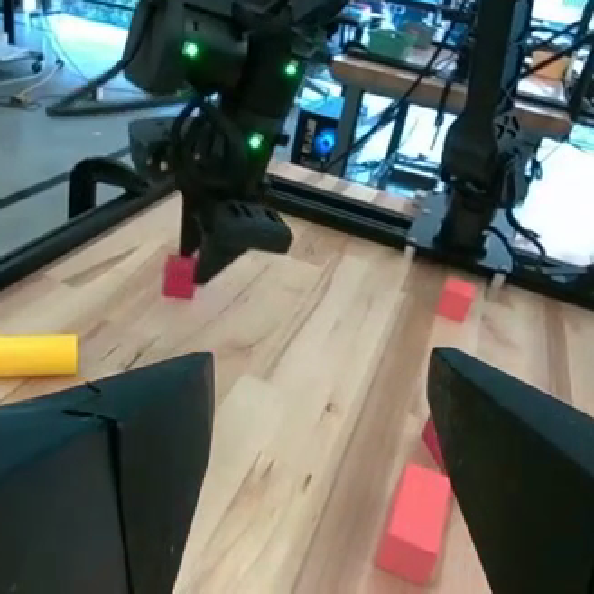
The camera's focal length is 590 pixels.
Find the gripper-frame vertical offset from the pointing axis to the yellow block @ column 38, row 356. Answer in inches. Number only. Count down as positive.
6
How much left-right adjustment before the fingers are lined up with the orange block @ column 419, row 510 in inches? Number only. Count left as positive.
-3
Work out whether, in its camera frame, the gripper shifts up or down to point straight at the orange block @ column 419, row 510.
down
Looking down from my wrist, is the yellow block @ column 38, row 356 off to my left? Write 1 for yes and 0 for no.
1
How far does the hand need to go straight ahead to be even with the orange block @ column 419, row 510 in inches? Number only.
7
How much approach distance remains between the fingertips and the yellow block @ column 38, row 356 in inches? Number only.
11
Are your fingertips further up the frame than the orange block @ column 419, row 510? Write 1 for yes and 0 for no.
1
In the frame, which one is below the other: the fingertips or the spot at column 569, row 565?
the spot at column 569, row 565
